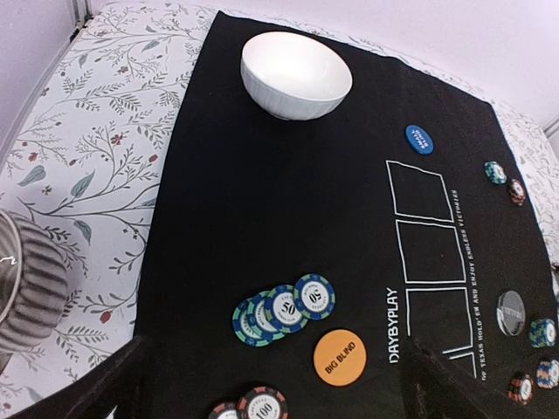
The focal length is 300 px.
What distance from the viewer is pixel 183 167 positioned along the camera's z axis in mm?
267

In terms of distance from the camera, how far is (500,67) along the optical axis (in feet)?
1.612

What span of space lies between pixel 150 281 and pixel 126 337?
0.050 meters

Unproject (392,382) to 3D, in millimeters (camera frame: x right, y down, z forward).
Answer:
(105, 161, 225)

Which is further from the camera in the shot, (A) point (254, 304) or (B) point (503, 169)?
(B) point (503, 169)

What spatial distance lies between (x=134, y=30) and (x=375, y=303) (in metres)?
0.463

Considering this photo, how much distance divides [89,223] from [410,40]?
23.23 inches

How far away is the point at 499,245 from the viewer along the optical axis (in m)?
0.336

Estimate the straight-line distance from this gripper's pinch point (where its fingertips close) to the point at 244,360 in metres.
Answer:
0.135

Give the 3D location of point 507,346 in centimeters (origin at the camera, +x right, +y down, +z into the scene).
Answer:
(29.2, 17.7, 26.9)

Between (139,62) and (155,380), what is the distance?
1.147 feet

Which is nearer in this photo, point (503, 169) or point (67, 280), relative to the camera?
point (67, 280)

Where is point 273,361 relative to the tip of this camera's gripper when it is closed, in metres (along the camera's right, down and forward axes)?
(-0.003, 0.071, 0.119)

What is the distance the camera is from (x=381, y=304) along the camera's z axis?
257 mm

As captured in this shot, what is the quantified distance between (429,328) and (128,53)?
0.480 meters

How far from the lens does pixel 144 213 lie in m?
0.241

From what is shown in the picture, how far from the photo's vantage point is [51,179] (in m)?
0.229

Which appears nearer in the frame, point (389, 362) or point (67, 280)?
point (67, 280)

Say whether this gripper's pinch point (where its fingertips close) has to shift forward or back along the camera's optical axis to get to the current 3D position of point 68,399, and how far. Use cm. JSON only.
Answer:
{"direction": "back", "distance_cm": 4.3}

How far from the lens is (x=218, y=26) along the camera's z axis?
381 mm

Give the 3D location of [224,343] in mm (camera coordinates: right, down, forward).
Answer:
(-40, 106, 210)

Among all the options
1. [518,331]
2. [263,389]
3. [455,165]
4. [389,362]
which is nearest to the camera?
[263,389]

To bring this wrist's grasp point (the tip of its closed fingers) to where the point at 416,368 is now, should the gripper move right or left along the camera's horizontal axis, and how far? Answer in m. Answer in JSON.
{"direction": "right", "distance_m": 0.044}

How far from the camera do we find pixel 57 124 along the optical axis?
0.255 meters

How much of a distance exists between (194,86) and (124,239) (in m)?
0.190

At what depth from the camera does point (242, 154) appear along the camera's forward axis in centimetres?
29.1

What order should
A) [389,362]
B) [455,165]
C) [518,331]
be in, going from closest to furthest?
[389,362]
[518,331]
[455,165]
